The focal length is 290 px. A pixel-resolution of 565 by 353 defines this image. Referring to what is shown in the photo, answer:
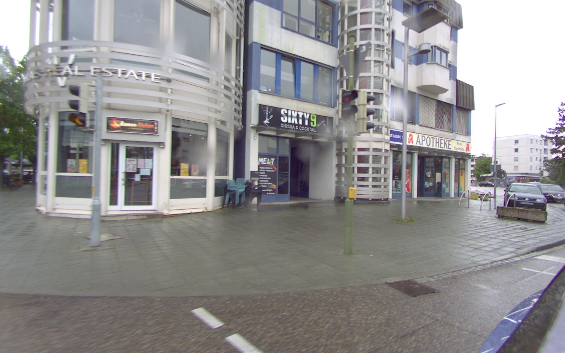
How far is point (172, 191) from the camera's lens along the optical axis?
9.80m

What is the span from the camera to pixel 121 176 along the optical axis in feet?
36.5

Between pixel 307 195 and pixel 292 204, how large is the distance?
458cm

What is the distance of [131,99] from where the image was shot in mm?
8785

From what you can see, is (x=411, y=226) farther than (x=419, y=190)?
No

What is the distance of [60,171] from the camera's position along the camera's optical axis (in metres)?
9.48

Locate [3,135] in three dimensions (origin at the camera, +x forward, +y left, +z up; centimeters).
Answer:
(1930, 1816, 241)

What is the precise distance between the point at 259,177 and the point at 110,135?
6314mm

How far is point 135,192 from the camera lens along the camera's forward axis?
36.4 feet

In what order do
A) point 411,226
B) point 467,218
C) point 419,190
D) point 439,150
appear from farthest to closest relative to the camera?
point 419,190 → point 439,150 → point 467,218 → point 411,226

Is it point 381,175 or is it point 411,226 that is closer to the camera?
point 411,226

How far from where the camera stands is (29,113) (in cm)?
1046

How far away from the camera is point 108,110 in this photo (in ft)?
29.2

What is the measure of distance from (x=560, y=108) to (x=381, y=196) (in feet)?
199

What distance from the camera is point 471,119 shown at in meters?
23.8

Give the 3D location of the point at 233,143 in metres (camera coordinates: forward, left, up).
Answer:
(14.31, 2.19, 1.39)

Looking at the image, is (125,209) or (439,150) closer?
(125,209)

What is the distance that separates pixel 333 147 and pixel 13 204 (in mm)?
14428

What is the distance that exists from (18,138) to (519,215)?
29.9m

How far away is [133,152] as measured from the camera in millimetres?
13389

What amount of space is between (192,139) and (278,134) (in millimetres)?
5044

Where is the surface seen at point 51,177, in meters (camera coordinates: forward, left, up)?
(9.33, 7.24, -0.13)

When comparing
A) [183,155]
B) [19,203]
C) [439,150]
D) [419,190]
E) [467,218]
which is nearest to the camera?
[467,218]
